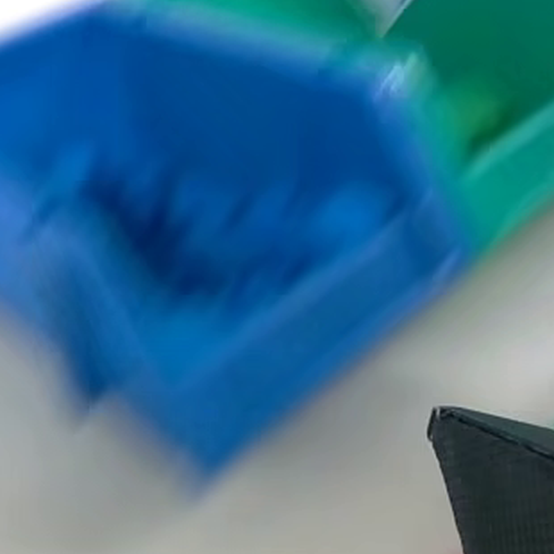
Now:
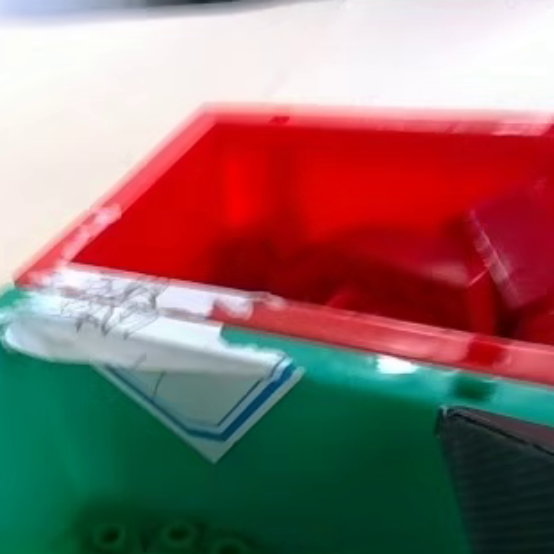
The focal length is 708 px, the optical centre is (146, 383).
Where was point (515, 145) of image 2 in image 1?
out of view
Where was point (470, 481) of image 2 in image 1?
on the gripper
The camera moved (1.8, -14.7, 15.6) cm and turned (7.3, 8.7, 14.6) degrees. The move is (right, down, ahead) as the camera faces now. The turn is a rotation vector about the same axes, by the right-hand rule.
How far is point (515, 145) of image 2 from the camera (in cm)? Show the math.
In image 1: out of view, so can't triangulate
Estimated depth ≈ 21.3 cm
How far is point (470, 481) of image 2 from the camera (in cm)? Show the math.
In image 1: it moves with the camera, so can't triangulate
Estimated depth ≈ 9.3 cm
